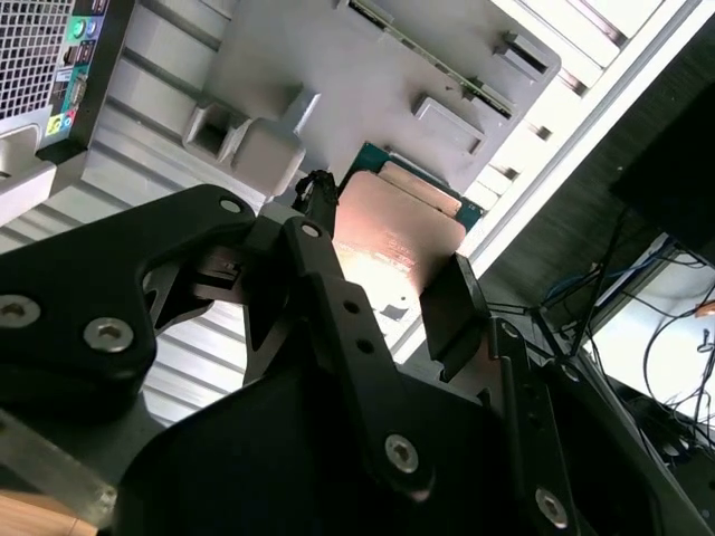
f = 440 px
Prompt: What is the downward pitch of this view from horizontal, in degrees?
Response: 60°

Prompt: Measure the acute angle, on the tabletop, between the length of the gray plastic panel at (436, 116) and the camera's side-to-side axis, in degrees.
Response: 32°

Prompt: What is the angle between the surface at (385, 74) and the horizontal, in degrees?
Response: 1°

